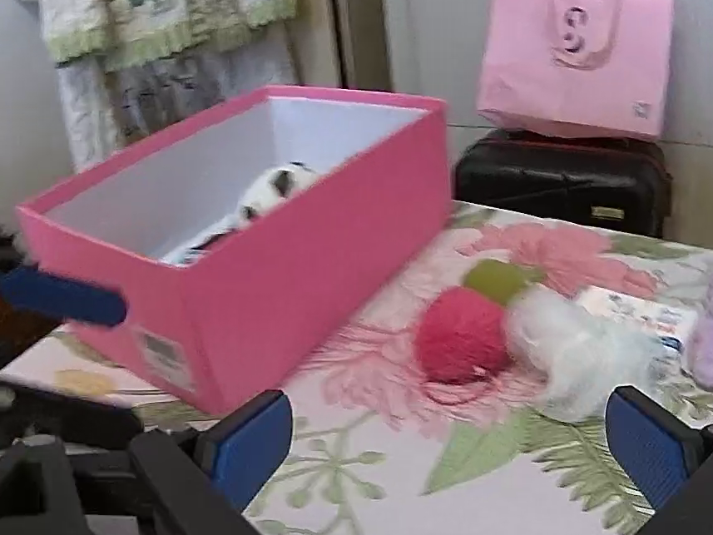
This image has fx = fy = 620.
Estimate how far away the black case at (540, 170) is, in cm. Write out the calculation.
Actual size ≈ 36.2 cm
Endpoints: (461, 157), (671, 192)
Size in the image = sqrt((671 - 461)^2 + (192 - 157)^2) = 213 px
Distance from the camera = focal length * actual size / size in the image = 620 * 36.2 / 213 = 105.4 cm
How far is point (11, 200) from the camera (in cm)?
138.1
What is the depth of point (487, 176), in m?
1.027
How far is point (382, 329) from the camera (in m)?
0.414
